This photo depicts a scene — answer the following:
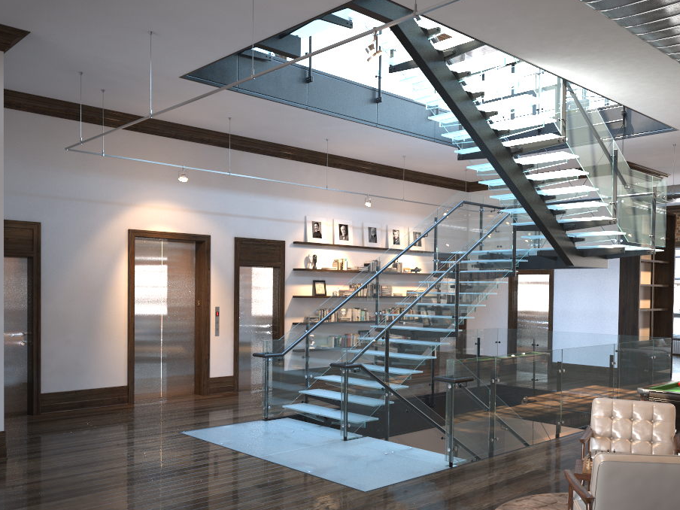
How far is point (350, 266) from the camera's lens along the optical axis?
13473 millimetres

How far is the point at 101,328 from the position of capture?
9.84m

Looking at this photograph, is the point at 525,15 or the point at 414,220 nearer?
the point at 525,15

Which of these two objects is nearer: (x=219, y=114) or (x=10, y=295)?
(x=10, y=295)

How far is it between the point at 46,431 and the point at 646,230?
893 centimetres

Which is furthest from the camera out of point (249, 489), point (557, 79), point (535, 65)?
point (557, 79)

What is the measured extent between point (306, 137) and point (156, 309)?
3.84 meters

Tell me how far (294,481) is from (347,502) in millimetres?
769

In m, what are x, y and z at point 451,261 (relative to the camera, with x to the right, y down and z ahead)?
(1.57, 0.09, 9.46)

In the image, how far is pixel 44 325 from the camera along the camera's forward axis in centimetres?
928

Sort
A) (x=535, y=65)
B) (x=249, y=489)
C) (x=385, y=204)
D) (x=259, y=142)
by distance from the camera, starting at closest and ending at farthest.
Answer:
1. (x=249, y=489)
2. (x=535, y=65)
3. (x=259, y=142)
4. (x=385, y=204)

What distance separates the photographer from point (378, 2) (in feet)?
23.8

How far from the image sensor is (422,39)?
774 cm

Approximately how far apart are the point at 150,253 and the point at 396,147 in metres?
4.76

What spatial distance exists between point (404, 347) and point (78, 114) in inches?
225

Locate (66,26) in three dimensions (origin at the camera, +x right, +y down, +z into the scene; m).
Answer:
(-2.73, -2.27, 6.82)

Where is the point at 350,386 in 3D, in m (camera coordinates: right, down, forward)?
(0.12, 1.57, 7.91)

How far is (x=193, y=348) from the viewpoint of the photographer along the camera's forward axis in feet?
36.9

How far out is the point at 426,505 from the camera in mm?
5445

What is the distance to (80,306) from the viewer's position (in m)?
9.65

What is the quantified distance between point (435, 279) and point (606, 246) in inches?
107

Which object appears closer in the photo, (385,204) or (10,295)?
(10,295)

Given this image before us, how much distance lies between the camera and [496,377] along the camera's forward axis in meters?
7.28
